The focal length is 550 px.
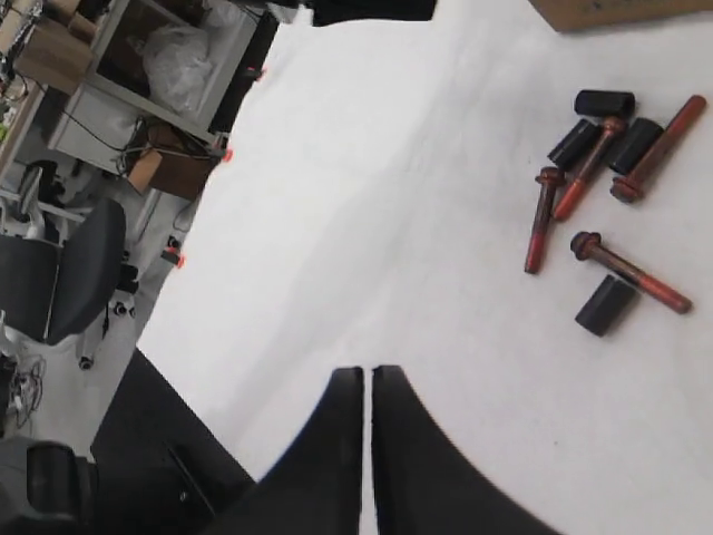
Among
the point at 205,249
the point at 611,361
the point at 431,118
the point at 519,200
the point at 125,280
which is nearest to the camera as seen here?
the point at 611,361

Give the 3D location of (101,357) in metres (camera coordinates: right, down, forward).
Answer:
(-1.323, 0.565, 2.801)

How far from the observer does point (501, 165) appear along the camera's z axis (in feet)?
1.349

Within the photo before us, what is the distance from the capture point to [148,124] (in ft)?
8.175

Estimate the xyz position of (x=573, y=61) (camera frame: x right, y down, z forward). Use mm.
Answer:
(149, -131, 395)

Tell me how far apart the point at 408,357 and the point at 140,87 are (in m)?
2.548

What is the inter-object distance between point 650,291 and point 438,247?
162 mm

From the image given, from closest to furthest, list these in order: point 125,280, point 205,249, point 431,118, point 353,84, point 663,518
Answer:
1. point 663,518
2. point 431,118
3. point 353,84
4. point 205,249
5. point 125,280

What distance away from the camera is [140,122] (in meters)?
2.559

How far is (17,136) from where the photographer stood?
258.5cm

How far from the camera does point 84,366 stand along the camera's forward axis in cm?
292.3

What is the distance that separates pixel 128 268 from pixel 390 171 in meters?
2.227

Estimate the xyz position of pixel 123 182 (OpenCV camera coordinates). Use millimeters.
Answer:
(-1410, -370, 3242)

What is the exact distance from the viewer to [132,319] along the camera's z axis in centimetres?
268.5

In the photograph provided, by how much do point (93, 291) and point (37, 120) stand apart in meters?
1.344

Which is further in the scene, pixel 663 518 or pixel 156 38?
pixel 156 38

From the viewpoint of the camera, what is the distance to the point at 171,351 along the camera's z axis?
69.8 cm

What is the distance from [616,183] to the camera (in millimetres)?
330

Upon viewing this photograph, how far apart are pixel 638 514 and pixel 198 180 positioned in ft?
8.279

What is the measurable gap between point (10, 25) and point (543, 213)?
277.4 centimetres

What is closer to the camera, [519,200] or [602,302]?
[602,302]

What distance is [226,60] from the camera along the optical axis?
253.5 cm

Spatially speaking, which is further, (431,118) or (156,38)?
(156,38)
